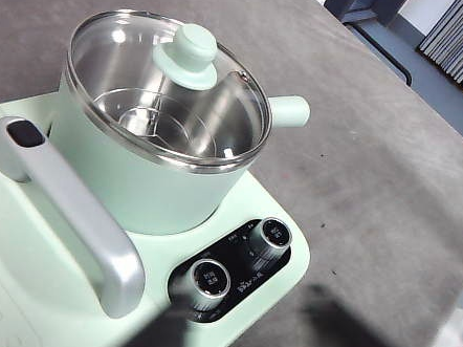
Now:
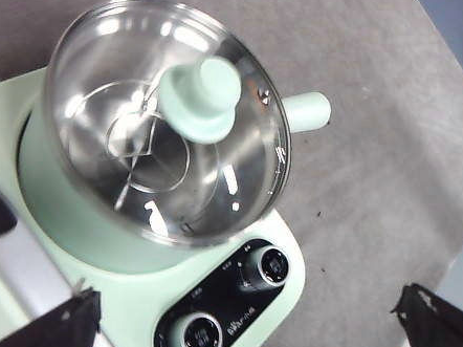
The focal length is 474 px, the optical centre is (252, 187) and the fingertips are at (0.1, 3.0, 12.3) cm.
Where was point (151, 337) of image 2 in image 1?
[165, 284]
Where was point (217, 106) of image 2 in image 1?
[200, 53]
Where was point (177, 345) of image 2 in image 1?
[188, 284]
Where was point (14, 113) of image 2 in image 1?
[42, 120]
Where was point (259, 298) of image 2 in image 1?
[266, 265]
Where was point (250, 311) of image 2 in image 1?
[258, 275]
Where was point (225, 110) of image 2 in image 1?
[207, 62]
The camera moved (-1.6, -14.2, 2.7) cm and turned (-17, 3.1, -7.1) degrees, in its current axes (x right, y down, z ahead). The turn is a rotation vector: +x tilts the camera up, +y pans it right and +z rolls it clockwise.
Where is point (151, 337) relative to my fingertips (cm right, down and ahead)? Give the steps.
Same point in image 1: (165, 284)
Lens distortion: small
Corrected for the turn = (165, 284) rotated by (17, -3.1, 7.1) degrees = (137, 129)
Disparity in y = 129 − 337 = -208 px
Pixels from centre = 129 − 187 = -58 px
Depth = (focal length × move down − pixels from centre × move ahead) ÷ disparity = (474 × (-14.2) − (-58) × 2.7) ÷ (-208) = (-6730.8 − (-156.6)) ÷ (-208) = -6574.2 ÷ (-208) = 31.6 cm
Right of the camera = (x − centre x) × depth ÷ focal length = (151 − 252) × 31.6 ÷ 474 = -6.7 cm
Down from the camera = (y − centre y) × depth ÷ focal length = (337 − 187) × 31.6 ÷ 474 = 10.0 cm
From the fingertips = (right, down, depth) − fingertips = (-6.7, 10.0, 31.6) − (0.1, 3.0, 12.3) = (-6.8, 7.0, 19.3) cm
Between the fingers? no
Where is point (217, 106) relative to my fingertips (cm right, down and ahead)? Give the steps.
Same point in image 1: (200, 53)
Lens distortion: small
Corrected for the turn = (200, 53) rotated by (17, -3.1, 7.1) degrees = (193, -128)
Disparity in y = -128 − 106 = -234 px
Pixels from centre = -128 − 187 = -315 px
Depth = (focal length × move down − pixels from centre × move ahead) ÷ disparity = (474 × (-14.2) − (-315) × 2.7) ÷ (-234) = (-6730.8 − (-850.5)) ÷ (-234) = -5880.3 ÷ (-234) = 25.1 cm
Right of the camera = (x − centre x) × depth ÷ focal length = (217 − 252) × 25.1 ÷ 474 = -1.9 cm
Down from the camera = (y − centre y) × depth ÷ focal length = (106 − 187) × 25.1 ÷ 474 = -4.3 cm
From the fingertips = (right, down, depth) − fingertips = (-1.9, -4.3, 25.1) − (0.1, 3.0, 12.3) = (-2.0, -7.3, 12.8) cm
Between the fingers? no
